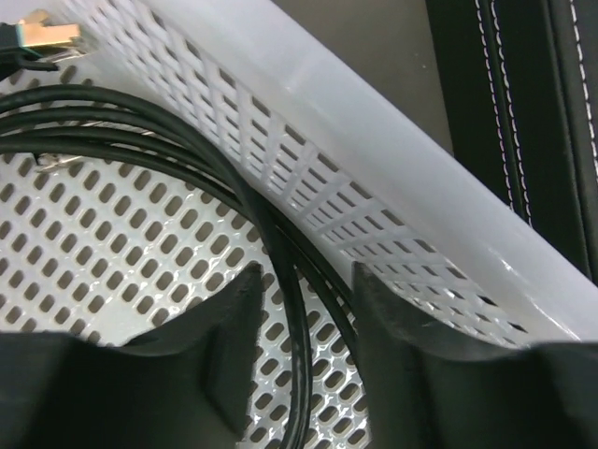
Q1. What's the range from the camera to the white basket at (392, 178)?
A1. about 0.074 m

